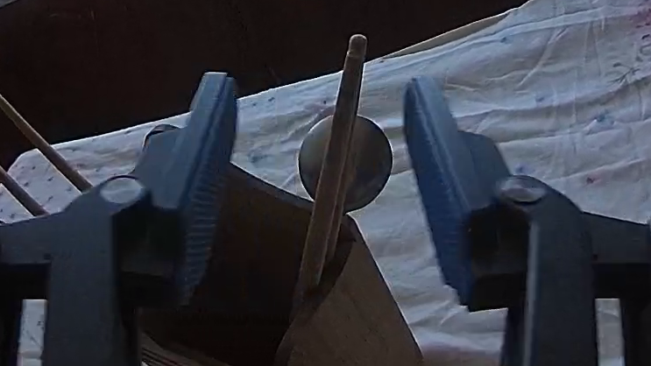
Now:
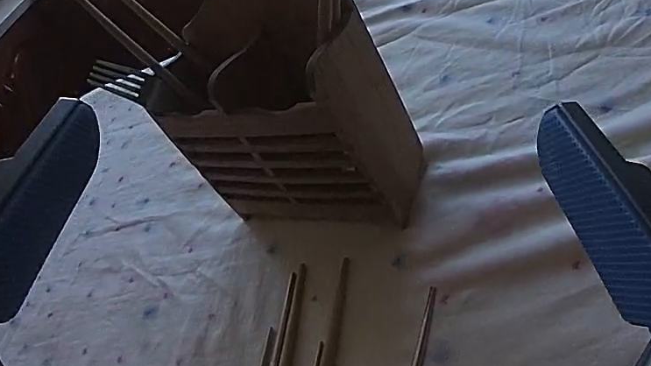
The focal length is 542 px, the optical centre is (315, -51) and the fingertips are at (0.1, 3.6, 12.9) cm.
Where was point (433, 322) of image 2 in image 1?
out of view
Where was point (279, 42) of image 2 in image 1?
[249, 246]
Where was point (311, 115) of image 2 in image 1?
out of view
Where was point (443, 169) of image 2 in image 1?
out of view
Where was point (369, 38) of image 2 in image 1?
[373, 260]
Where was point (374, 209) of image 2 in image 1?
out of view
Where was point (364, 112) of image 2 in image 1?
out of view
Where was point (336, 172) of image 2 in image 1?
out of view
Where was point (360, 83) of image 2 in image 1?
[353, 337]
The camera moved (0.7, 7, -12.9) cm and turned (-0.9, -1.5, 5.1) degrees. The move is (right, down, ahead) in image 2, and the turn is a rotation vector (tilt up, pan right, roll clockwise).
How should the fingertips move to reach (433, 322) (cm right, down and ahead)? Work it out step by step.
In image 1: out of view, so can't triangulate
Depth by eye ≈ 23.5 cm
Right of the camera ≈ 6.4 cm
Down from the camera ≈ 20.1 cm
From the fingertips = (right, down, depth) − fingertips = (6.4, 20.1, 23.5) − (0.1, 3.6, 12.9) = (6.3, 16.5, 10.6) cm
Between the fingers? no
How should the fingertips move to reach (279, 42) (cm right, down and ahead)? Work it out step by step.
In image 1: (249, 246)
Lens distortion: too large to triangulate
Depth by eye ≈ 34.3 cm
Right of the camera = (x − centre x) × depth / focal length = (279 − 315) × 34.3 / 542 = -2.3 cm
Down from the camera = (y − centre y) × depth / focal length = (42 − (-51)) × 34.3 / 542 = 5.9 cm
From the fingertips = (right, down, depth) − fingertips = (-2.3, 5.9, 34.3) − (0.1, 3.6, 12.9) = (-2.4, 2.3, 21.4) cm
Between the fingers? no
